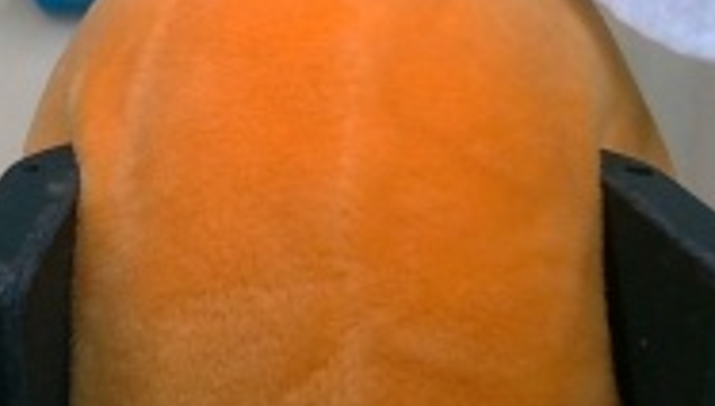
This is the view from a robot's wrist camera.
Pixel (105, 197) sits 79 mm from the camera.
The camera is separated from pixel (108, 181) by 80 mm.
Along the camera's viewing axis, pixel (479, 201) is 81 mm out.
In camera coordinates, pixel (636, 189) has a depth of 91 mm.
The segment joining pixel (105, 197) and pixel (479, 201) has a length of 36 mm.
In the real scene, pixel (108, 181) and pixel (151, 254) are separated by 10 mm, point to point.
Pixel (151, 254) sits 76 mm from the camera.
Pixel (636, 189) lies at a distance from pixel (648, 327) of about 16 mm.
